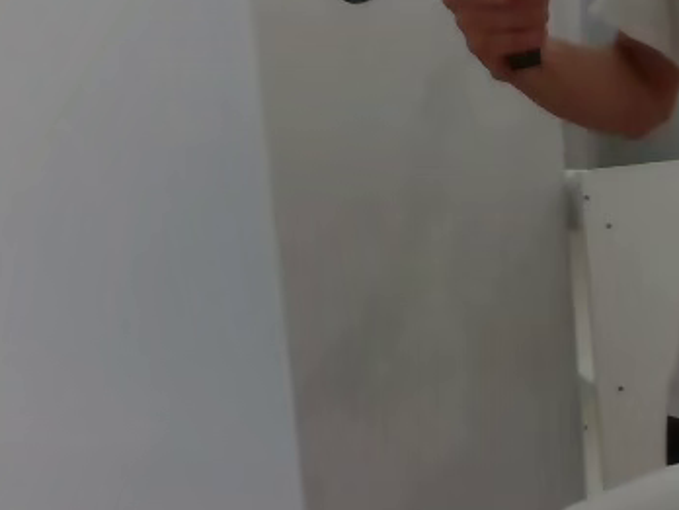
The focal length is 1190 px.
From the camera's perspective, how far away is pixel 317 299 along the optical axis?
1.664 meters

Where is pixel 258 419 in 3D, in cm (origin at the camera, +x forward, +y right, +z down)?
(77.8, -5.3, 10.8)

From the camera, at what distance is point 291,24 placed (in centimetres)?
170.8

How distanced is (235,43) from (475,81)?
990 millimetres

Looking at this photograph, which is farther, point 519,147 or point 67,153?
point 519,147

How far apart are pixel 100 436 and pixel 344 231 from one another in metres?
0.950

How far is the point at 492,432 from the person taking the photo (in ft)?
5.599

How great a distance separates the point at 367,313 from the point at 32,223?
3.142 feet

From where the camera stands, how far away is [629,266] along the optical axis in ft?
5.631

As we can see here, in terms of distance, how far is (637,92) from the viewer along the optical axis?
3.481ft

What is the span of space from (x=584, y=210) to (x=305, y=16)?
49.1 centimetres

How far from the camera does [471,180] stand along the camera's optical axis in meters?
1.715

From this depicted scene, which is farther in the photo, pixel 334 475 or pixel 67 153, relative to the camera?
pixel 334 475

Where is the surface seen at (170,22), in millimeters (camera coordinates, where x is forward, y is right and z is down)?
(765, -106, -146)

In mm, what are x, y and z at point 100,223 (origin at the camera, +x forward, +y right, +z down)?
(764, -151, -20)

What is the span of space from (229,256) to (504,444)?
1.029 metres

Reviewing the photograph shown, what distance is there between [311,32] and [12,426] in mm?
1052

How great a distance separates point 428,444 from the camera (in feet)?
5.486

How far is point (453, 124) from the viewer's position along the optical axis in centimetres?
171.5

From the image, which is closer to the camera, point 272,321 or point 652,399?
point 272,321

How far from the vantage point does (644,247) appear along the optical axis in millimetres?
1711
